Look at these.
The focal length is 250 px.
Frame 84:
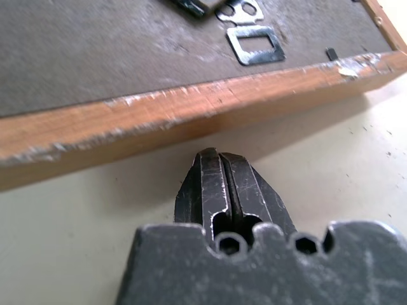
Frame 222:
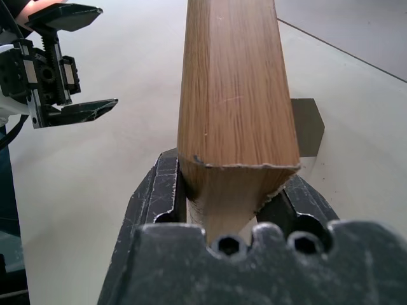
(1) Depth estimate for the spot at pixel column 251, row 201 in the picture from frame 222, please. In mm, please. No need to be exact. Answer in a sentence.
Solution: The z-distance from the camera to the spot at pixel column 251, row 201 in the picture from frame 222 is 72 mm.
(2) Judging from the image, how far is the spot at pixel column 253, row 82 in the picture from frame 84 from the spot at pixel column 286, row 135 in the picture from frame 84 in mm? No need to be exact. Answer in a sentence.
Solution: The spot at pixel column 253, row 82 in the picture from frame 84 and the spot at pixel column 286, row 135 in the picture from frame 84 sit about 43 mm from each other.
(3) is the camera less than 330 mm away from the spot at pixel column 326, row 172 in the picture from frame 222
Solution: yep
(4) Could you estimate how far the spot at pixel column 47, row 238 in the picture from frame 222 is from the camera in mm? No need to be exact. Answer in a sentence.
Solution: The range from the camera to the spot at pixel column 47, row 238 in the picture from frame 222 is 260 mm.
